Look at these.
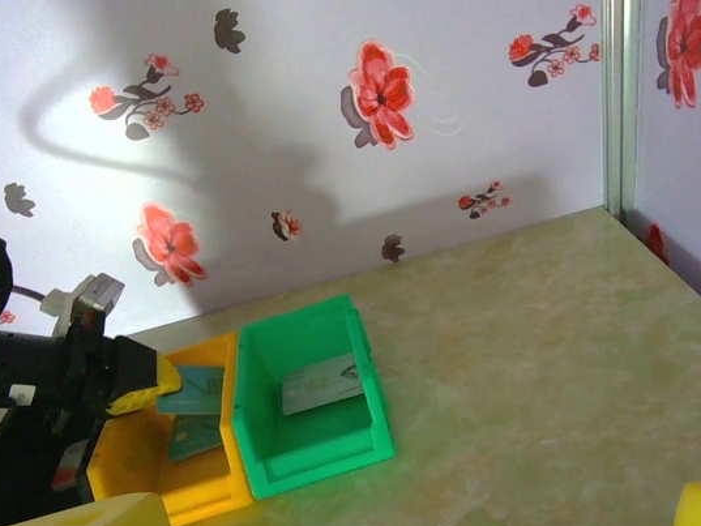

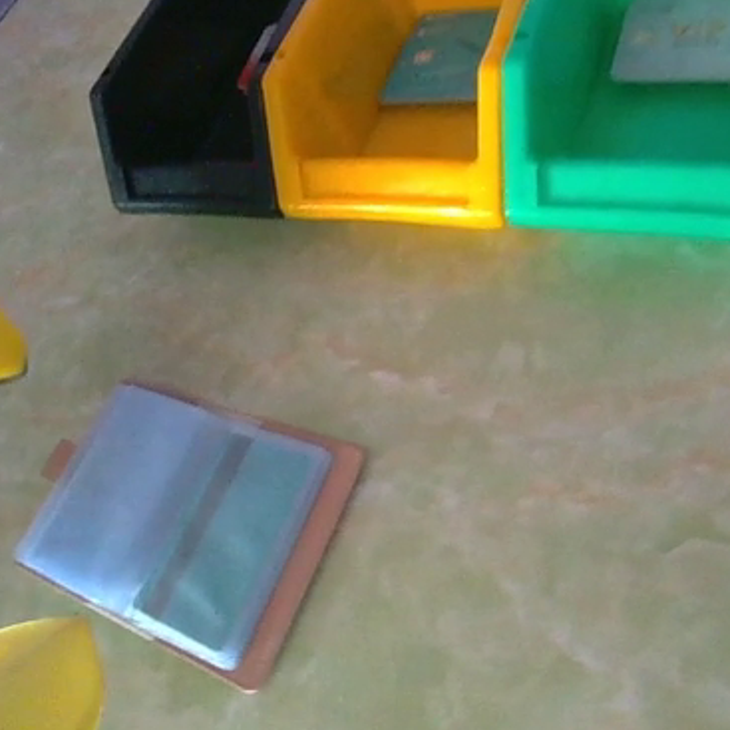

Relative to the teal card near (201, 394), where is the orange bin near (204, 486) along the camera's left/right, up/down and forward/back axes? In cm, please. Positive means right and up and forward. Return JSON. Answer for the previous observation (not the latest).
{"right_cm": 3.4, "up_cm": -6.2, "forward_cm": -7.7}

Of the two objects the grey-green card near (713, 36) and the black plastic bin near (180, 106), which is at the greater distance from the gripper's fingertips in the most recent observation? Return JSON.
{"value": "black plastic bin"}

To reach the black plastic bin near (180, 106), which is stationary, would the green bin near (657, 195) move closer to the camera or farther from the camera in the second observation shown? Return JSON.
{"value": "farther"}

